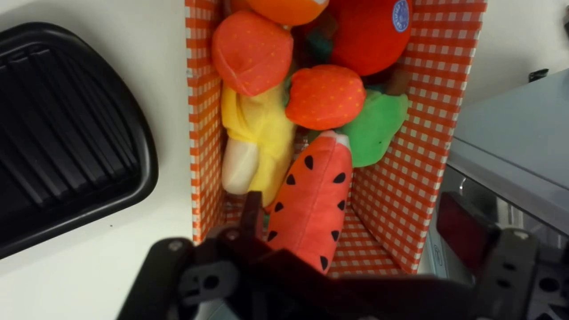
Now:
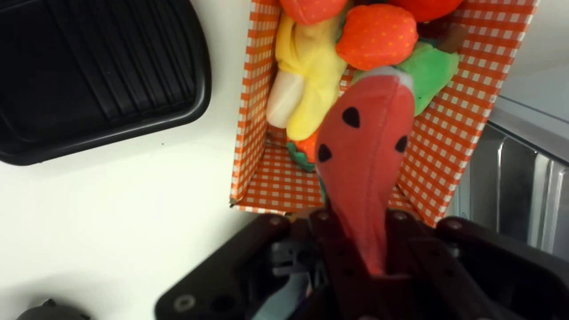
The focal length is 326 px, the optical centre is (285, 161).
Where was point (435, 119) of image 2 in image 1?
[395, 163]
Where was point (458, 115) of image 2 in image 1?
[417, 160]
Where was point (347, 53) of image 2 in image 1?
[298, 118]
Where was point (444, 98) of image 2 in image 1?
[400, 142]
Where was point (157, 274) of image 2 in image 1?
out of view
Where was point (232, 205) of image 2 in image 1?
hidden
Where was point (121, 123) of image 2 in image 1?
[58, 213]
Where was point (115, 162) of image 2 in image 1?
[58, 253]
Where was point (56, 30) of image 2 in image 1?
out of view
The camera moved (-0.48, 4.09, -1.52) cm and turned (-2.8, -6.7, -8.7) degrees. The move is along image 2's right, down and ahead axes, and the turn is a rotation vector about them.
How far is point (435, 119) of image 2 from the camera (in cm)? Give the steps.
In image 1: (395, 163)
Lens distortion: small
With the camera's turn undone = (395, 163) rotated by (2.8, 6.7, 8.7) degrees = (439, 167)
Disparity in y = 167 − 119 = 48 px
Pixels from centre = 167 − 161 = 6 px
Depth = (focal length × move down − pixels from centre × move ahead) / disparity = (326 × 4.09 − 6 × (-1.52)) / 48 = (1333.34 − (-9.12)) / 48 = 1342.46 / 48 = 28.0 cm
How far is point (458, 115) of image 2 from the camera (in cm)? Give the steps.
In image 1: (417, 160)
Lens distortion: small
With the camera's turn undone = (417, 160) rotated by (2.8, 6.7, 8.7) degrees = (463, 168)
Disparity in y = 168 − 115 = 53 px
Pixels from centre = 168 − 161 = 7 px
Depth = (focal length × move down − pixels from centre × move ahead) / disparity = (326 × 4.09 − 7 × (-1.52)) / 53 = (1333.34 − (-10.64)) / 53 = 1343.98 / 53 = 25.4 cm
